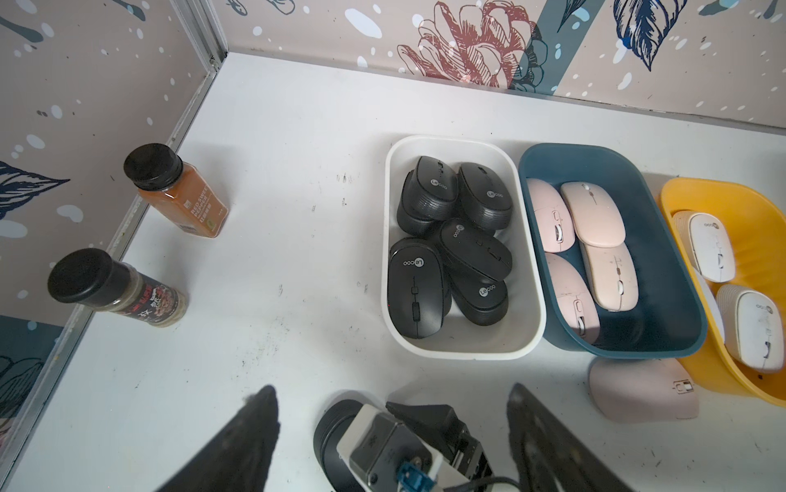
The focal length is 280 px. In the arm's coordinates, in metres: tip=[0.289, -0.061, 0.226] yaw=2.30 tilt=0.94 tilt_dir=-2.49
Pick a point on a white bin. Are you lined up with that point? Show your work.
White bin: pixel (527, 273)
Going straight down, the gripper lands at: (368, 392)
Offset right in the image ≈ 0.162 m
Offset up in the image ≈ 0.106 m
Image right, in the arm's axes = (cos(yaw), sin(yaw)) = (cos(2.30), sin(2.30)) = (-0.666, 0.746)
Image up, in the arm's axes = (-sin(yaw), cos(yaw)) = (-0.746, -0.666)
Move = offset right × image right + offset up × image up = 0.162 × (-0.666, 0.746) + 0.106 × (-0.746, -0.666) = (-0.187, 0.050) m
Target = tip + move = (0.289, -0.061) + (-0.187, 0.050) = (0.102, -0.011) m
Distance to move = √((-0.187)² + 0.050²) = 0.194 m
Lined up (within 0.02 m)? 0.194 ≥ 0.02, so no
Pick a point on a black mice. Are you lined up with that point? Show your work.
Black mice: pixel (418, 289)
Going straight down, the gripper lands at: (368, 392)
Offset right in the image ≈ 0.044 m
Offset up in the image ≈ 0.085 m
Image right, in the arm's axes = (cos(yaw), sin(yaw)) = (cos(2.30), sin(2.30)) = (-0.666, 0.746)
Image up, in the arm's axes = (-sin(yaw), cos(yaw)) = (-0.746, -0.666)
Move = offset right × image right + offset up × image up = 0.044 × (-0.666, 0.746) + 0.085 × (-0.746, -0.666) = (-0.093, -0.024) m
Target = tip + move = (0.289, -0.061) + (-0.093, -0.024) = (0.196, -0.085) m
Distance to move = √((-0.093)² + (-0.024)²) = 0.096 m
Lined up (within 0.02 m)? 0.096 ≥ 0.02, so no
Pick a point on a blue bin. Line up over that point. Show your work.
Blue bin: pixel (676, 298)
Going straight down, the gripper lands at: (368, 392)
Offset right in the image ≈ 0.332 m
Offset up in the image ≈ 0.085 m
Image right, in the arm's axes = (cos(yaw), sin(yaw)) = (cos(2.30), sin(2.30)) = (-0.666, 0.746)
Image up, in the arm's axes = (-sin(yaw), cos(yaw)) = (-0.746, -0.666)
Move = offset right × image right + offset up × image up = 0.332 × (-0.666, 0.746) + 0.085 × (-0.746, -0.666) = (-0.285, 0.191) m
Target = tip + move = (0.289, -0.061) + (-0.285, 0.191) = (0.004, 0.130) m
Distance to move = √((-0.285)² + 0.191²) = 0.343 m
Lined up before moving (within 0.02 m)? 0.343 ≥ 0.02, so no
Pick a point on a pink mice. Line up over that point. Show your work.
Pink mice: pixel (592, 213)
Going straight down, the gripper lands at: (368, 392)
Offset right in the image ≈ 0.277 m
Offset up in the image ≈ 0.190 m
Image right, in the arm's axes = (cos(yaw), sin(yaw)) = (cos(2.30), sin(2.30)) = (-0.666, 0.746)
Image up, in the arm's axes = (-sin(yaw), cos(yaw)) = (-0.746, -0.666)
Move = offset right × image right + offset up × image up = 0.277 × (-0.666, 0.746) + 0.190 × (-0.746, -0.666) = (-0.326, 0.080) m
Target = tip + move = (0.289, -0.061) + (-0.326, 0.080) = (-0.037, 0.019) m
Distance to move = √((-0.326)² + 0.080²) = 0.336 m
Lined up before moving (within 0.02 m)? 0.336 ≥ 0.02, so no
